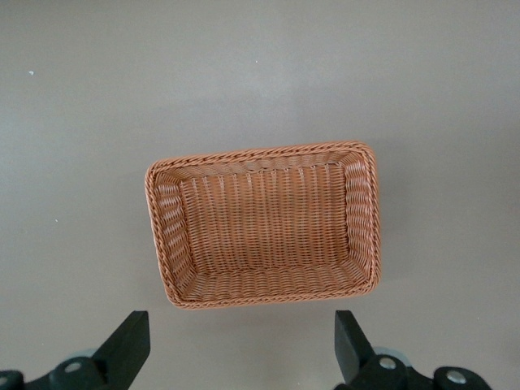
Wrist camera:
Distance from the end of the fingers to the brown basket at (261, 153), please. Measure in centimetres. Roughly is fine. -> approximately 32 centimetres
